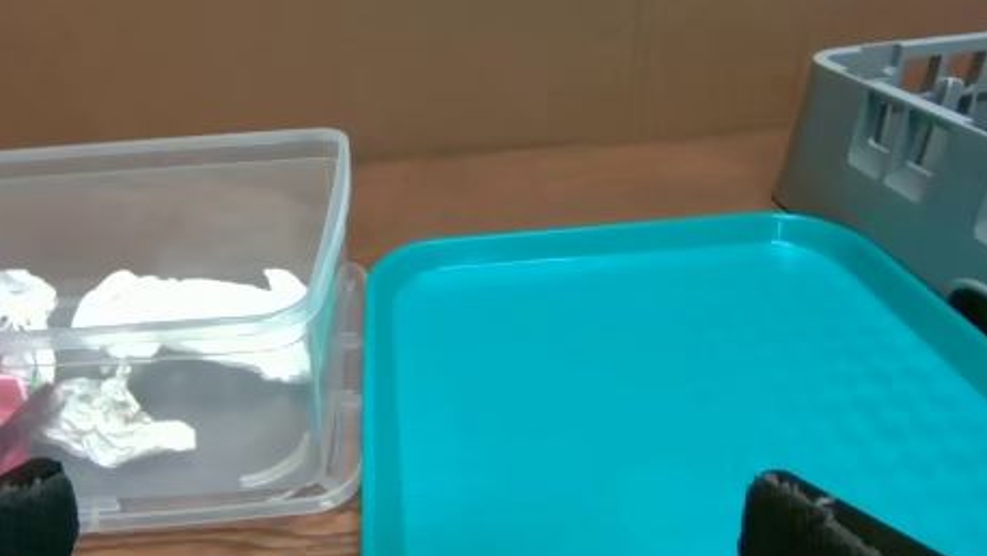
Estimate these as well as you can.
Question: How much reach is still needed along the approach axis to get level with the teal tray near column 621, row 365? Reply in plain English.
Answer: Close to 22.3 centimetres.

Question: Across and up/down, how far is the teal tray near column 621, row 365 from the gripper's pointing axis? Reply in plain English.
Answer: It's 10.7 centimetres right and 13.7 centimetres down in the gripper's frame.

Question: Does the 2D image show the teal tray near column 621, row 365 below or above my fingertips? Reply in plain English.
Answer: In the 2D image, the teal tray near column 621, row 365 is above the fingertips.

